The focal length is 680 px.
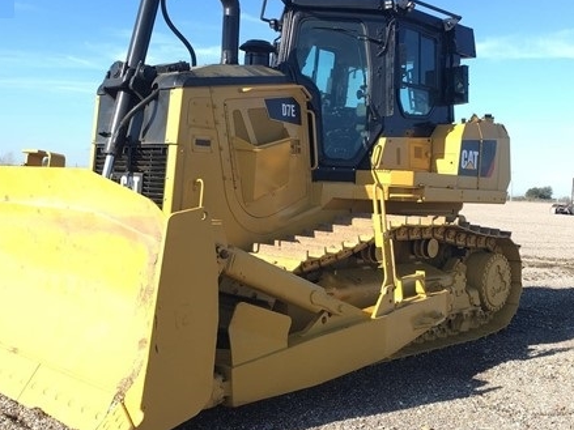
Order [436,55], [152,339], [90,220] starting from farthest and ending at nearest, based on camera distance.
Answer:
[436,55] > [90,220] > [152,339]

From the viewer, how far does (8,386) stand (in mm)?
4780

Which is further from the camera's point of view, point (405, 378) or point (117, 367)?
point (405, 378)

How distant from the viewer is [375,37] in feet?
21.9

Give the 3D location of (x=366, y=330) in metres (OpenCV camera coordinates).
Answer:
(0.65, 0.93, 5.56)

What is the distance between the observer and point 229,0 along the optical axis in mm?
6619

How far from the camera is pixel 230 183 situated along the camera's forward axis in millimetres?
5753

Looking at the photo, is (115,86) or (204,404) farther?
(115,86)

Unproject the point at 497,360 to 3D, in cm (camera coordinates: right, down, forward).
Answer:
(210, 145, 688)

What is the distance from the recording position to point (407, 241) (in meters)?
6.88

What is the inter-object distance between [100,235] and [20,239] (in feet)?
3.63

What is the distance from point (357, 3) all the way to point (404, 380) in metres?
3.58

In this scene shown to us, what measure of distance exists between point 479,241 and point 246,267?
358cm

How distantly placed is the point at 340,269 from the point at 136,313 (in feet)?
7.81

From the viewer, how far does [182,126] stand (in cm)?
538

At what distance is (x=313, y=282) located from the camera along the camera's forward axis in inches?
220

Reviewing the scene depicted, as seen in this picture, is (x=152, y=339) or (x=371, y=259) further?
(x=371, y=259)

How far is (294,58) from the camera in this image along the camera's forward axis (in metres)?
6.54

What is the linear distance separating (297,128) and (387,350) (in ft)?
7.04

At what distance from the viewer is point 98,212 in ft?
15.4

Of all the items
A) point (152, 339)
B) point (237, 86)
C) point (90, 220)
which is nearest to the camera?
point (152, 339)

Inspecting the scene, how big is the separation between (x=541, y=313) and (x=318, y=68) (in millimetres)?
5079

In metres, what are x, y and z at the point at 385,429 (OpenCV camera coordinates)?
(0.68, 1.49, 4.78)
